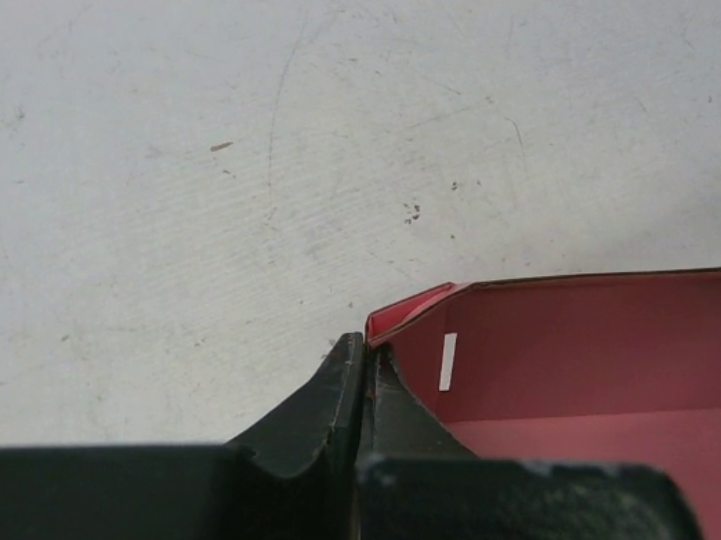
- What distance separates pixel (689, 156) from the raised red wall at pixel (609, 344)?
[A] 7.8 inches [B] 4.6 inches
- [B]
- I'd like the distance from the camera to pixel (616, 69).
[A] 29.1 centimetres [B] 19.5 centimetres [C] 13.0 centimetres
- [A]
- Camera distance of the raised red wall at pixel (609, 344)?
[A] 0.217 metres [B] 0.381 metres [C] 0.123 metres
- [A]
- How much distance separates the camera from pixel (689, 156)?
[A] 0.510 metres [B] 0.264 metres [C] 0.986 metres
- [B]
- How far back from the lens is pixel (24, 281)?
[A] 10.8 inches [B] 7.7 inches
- [A]
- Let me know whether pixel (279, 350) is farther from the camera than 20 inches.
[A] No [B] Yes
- [A]
